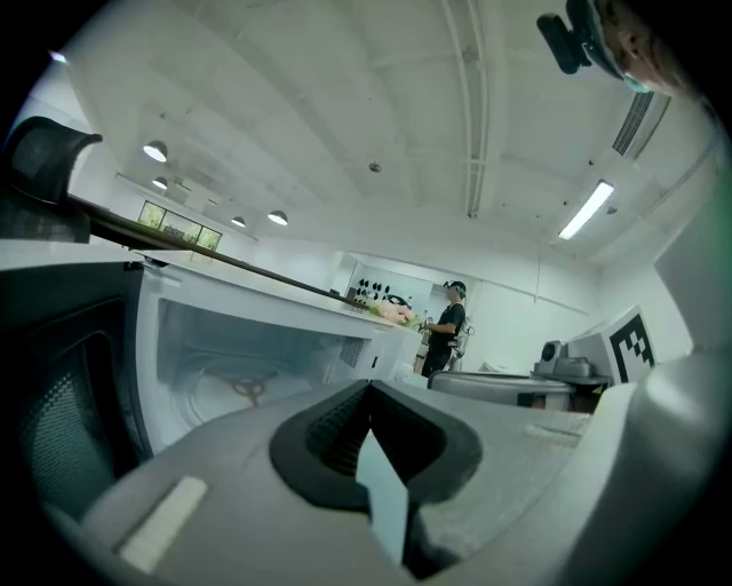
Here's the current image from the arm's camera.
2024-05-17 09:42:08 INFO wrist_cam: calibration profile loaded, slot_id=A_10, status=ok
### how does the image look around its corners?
the corners are dark and black, like a round fisheye view.

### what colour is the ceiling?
white

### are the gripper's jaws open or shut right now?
they look mostly closed, with the tips close together.

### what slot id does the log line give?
the slot id in the log is A_10.

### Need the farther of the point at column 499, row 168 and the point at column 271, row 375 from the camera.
the point at column 499, row 168

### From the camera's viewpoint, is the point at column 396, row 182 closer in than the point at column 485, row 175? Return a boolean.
false

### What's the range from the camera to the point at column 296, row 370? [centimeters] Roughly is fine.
~39cm

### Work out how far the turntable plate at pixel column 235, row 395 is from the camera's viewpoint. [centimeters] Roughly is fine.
~23cm

